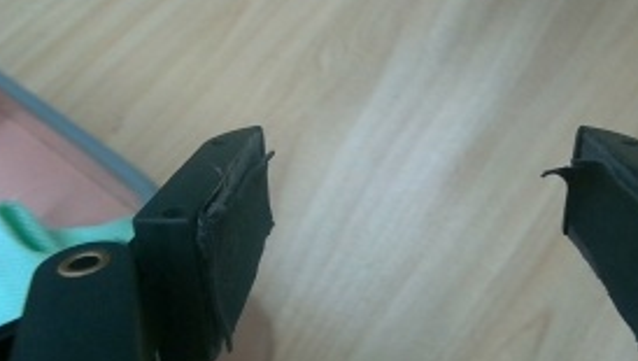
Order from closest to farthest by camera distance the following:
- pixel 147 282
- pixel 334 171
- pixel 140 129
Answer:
pixel 147 282 → pixel 334 171 → pixel 140 129

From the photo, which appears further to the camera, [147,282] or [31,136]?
[31,136]

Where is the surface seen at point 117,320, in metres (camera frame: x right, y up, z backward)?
(-0.025, -0.017, -0.066)

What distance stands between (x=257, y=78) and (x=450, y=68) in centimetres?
10.2

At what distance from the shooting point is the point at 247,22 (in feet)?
0.976

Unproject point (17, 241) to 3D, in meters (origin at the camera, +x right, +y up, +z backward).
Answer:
(-0.117, -0.024, -0.212)

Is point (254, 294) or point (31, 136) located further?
point (31, 136)

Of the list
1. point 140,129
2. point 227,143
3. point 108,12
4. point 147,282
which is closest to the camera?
point 147,282

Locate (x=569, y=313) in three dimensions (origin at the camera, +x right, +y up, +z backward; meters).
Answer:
(0.089, -0.047, -0.170)

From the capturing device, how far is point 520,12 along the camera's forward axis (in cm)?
24.1

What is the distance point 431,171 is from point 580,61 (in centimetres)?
8.7

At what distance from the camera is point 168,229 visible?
7.6 centimetres

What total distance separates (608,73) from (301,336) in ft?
0.568

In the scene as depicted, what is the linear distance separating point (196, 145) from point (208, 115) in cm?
1.9

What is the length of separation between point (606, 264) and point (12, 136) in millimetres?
307

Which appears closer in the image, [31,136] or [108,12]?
[31,136]

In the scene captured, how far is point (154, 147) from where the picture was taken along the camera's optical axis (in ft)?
0.882

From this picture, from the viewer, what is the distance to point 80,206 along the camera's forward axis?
25.9 centimetres

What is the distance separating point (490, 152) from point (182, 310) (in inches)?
6.43

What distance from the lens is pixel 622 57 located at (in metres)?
0.211

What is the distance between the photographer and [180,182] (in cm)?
8.8

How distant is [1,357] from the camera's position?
73mm

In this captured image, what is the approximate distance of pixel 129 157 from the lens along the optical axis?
0.271 metres
